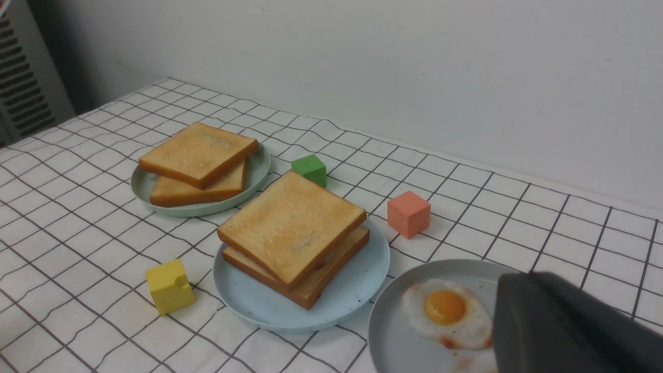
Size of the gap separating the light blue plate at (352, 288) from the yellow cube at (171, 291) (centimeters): 2.4 cm
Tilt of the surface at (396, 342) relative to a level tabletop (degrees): 2°
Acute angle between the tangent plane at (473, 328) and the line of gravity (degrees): 87°
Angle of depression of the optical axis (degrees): 35°
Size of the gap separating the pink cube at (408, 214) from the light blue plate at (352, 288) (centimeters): 2.3 cm
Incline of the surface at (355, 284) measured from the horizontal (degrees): 3°
